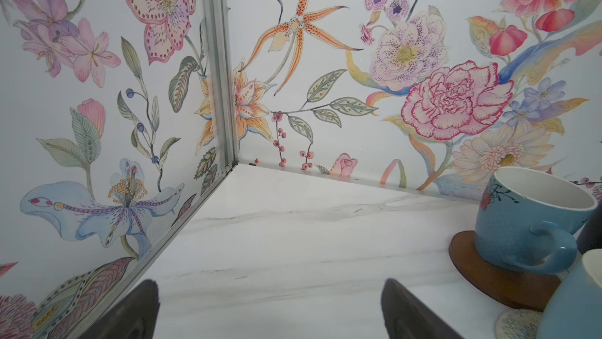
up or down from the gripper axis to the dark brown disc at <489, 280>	Down
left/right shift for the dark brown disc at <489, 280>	Right 0.264 m
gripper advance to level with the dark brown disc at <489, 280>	0.125 m
